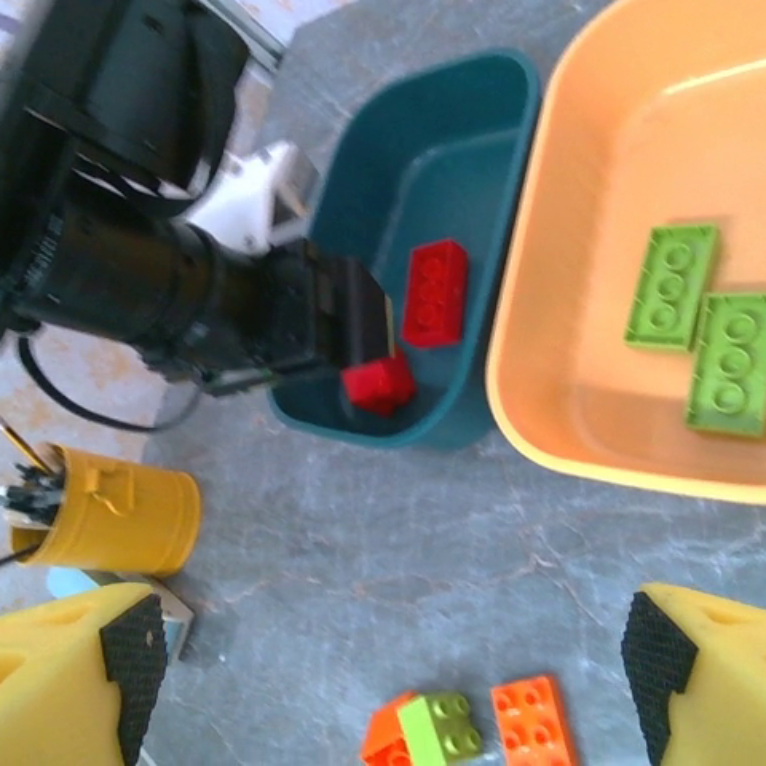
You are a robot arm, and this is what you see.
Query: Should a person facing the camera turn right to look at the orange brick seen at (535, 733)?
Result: no
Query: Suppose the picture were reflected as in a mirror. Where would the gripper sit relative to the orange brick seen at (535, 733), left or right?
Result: right
